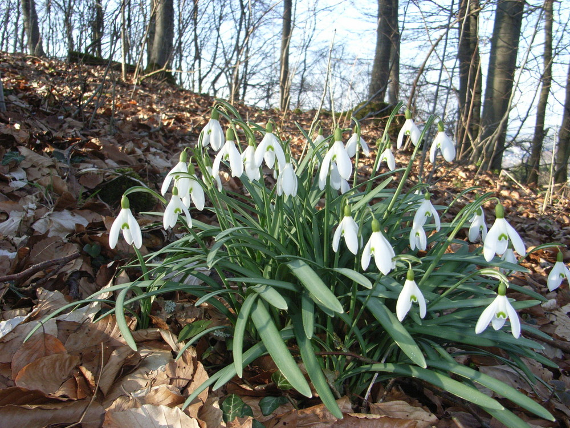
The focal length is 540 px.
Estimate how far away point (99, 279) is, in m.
0.439
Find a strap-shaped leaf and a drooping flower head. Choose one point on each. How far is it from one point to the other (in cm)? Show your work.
Strap-shaped leaf: at (434, 381), depth: about 32.0 cm
Drooping flower head: at (335, 161), depth: about 34.9 cm
Gap in the image plane: about 14.3 cm
Depth gap = 34.9 - 32.0 = 2.9 cm
Total distance = sqrt(gap in the image plane^2 + depth gap^2) = sqrt(14.3^2 + 2.9^2) = 14.6 cm
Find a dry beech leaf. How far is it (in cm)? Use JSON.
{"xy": [47, 372], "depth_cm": 33.2}
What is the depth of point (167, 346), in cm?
38.0
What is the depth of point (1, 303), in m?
0.399
